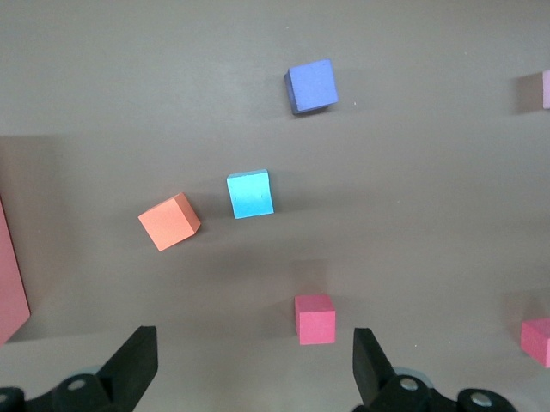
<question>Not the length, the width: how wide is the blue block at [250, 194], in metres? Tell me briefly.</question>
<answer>The width of the blue block at [250, 194] is 0.059 metres.</answer>
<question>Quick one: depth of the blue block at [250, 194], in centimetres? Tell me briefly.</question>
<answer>The range from the camera to the blue block at [250, 194] is 48.1 centimetres.</answer>
